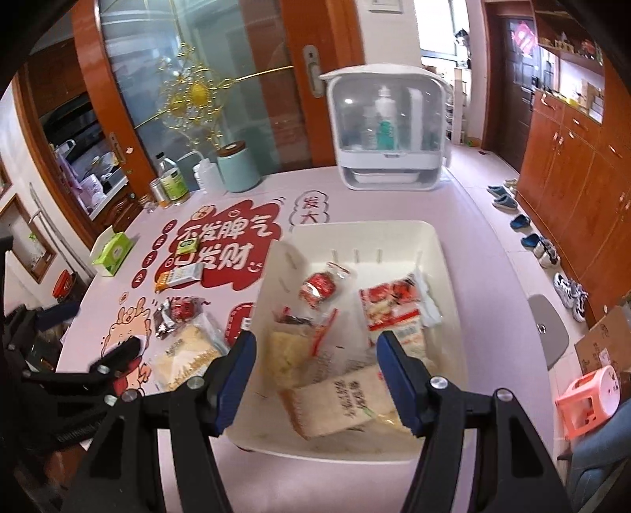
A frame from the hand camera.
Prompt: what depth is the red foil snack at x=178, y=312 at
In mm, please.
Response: 364 millimetres or so.

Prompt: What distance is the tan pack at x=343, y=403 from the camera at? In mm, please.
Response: Somewhere near 218 millimetres.

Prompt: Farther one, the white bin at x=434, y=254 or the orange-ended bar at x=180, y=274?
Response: The orange-ended bar, by depth.

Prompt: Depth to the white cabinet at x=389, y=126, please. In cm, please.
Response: Looks like 43.3 centimetres.

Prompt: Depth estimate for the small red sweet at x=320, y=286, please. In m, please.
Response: Around 0.351 metres.

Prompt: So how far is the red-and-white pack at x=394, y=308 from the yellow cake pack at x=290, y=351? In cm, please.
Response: Around 13.8 centimetres.

